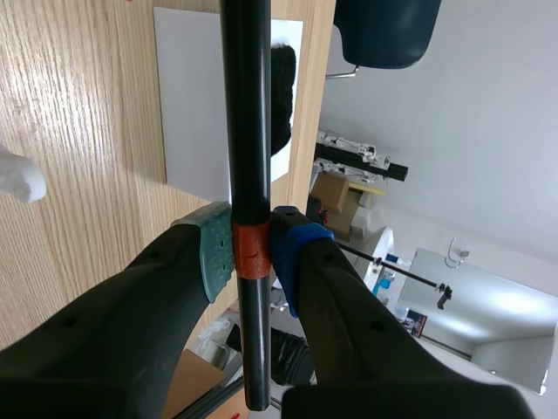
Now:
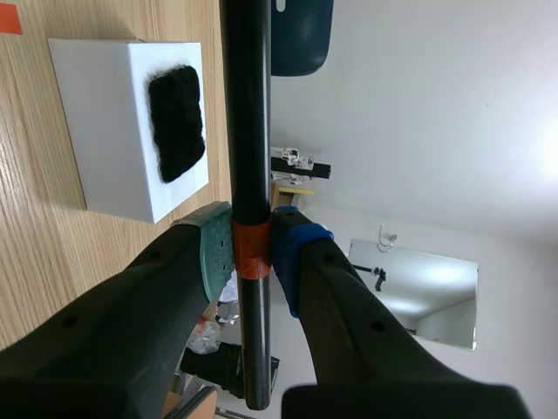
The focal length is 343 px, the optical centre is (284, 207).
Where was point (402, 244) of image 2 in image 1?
[472, 262]
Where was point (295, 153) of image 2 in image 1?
[372, 150]
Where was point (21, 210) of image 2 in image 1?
[107, 177]
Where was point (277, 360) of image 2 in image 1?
hidden
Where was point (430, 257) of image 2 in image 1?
[504, 282]
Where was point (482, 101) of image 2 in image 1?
out of view
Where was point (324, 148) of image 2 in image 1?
[402, 148]
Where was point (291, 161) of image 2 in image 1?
[366, 158]
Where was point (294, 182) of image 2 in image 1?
[366, 179]
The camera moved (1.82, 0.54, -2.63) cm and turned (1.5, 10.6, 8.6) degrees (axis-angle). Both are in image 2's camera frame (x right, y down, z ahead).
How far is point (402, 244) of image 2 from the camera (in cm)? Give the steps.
Match in image 1: (472, 262)
Lens distortion: small
Without the rotation = (472, 262) rotated by (-1.5, -10.6, -8.6) degrees = (403, 244)
Shift in x = 403 - 402 = 1 px, too small to triangulate
Depth ~ 256.1 cm
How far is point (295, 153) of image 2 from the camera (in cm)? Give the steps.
Match in image 1: (372, 150)
Lens distortion: small
Without the rotation = (372, 150) rotated by (-1.5, -10.6, -8.6) degrees = (298, 153)
Shift in x = 298 - 295 = 3 px, too small to triangulate
Depth ~ 185.9 cm
